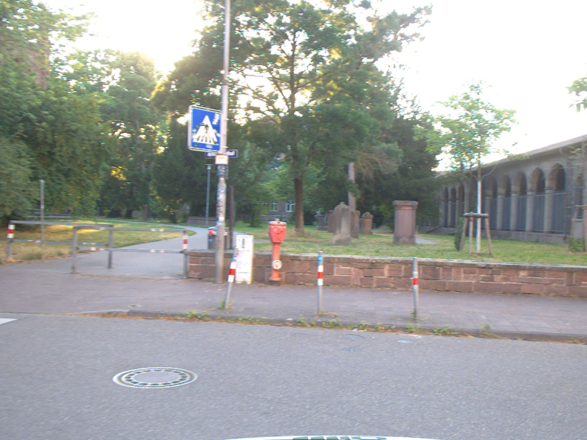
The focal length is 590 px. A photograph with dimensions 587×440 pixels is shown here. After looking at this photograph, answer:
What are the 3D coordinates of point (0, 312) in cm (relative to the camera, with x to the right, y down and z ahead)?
(-466, 141, 954)

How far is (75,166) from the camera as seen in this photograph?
80.2 ft

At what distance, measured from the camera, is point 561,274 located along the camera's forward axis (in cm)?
1173

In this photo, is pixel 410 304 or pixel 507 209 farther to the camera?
pixel 507 209

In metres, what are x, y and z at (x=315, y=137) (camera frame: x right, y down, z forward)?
(0.99, -3.53, 26.60)

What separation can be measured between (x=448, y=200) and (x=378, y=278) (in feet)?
172

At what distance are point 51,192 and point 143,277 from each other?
1197 cm

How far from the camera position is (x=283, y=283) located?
12.3 meters

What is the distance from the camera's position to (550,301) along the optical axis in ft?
36.8

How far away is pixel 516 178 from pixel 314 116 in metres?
22.5

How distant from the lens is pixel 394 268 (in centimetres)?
1204

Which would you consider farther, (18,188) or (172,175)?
(172,175)

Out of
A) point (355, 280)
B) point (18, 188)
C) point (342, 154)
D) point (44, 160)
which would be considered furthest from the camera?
point (342, 154)

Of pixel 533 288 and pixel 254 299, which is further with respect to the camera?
pixel 533 288

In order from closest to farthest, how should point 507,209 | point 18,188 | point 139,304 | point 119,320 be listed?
point 119,320
point 139,304
point 18,188
point 507,209

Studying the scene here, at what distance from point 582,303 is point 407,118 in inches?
1631

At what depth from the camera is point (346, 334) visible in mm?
8403

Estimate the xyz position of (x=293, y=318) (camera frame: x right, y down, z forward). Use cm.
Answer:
(1, 143, 907)

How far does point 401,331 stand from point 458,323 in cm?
103

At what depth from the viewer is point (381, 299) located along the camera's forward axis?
11.0 meters

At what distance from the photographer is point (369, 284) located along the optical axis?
12110 millimetres

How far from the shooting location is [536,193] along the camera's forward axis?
159 ft

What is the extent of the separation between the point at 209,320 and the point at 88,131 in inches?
769
